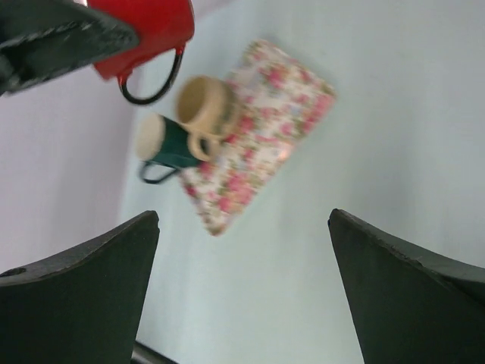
What distance along the pointing axis separates the jaws from the handle at (122, 79)?
Answer: About 142 millimeters.
What's the camera's distance to the beige mug at (208, 106)?
Answer: About 444 millimeters.
The beige mug at (208, 106) sits on which side of the fingers, left or right?
Answer: Left.
